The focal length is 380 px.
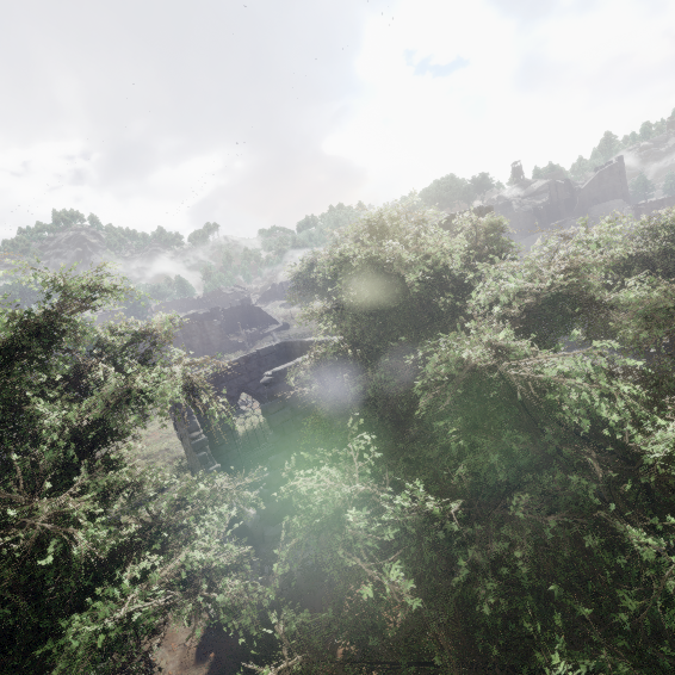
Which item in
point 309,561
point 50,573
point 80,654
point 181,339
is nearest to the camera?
point 80,654

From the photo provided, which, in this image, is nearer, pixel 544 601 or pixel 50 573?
pixel 544 601

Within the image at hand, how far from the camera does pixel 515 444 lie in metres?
3.00

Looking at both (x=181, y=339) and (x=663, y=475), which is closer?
(x=663, y=475)

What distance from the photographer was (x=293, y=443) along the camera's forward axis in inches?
489

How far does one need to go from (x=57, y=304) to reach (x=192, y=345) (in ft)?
135

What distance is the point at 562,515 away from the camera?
8.99 feet

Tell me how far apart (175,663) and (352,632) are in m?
8.09

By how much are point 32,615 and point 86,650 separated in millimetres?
1262

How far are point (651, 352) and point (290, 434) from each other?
17604 millimetres

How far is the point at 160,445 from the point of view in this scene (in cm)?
2041

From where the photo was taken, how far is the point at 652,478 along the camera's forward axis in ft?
10.2

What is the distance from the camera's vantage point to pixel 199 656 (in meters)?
8.85

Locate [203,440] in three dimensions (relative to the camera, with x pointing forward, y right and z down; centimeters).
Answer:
(1438, -494, 382)

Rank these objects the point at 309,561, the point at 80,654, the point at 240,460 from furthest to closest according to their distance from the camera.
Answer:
the point at 240,460 → the point at 309,561 → the point at 80,654

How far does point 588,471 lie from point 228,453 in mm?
15724

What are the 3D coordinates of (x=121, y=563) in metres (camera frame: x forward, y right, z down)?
(4.39, -2.41, 2.52)

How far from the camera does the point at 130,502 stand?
7.25 meters

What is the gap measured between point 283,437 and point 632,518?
1011 cm

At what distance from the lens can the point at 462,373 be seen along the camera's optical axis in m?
3.04

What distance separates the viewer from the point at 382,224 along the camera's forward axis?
22.0 ft

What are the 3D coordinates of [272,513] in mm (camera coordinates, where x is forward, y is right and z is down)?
(11845, -1967, 5375)

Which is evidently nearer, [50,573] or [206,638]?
[50,573]
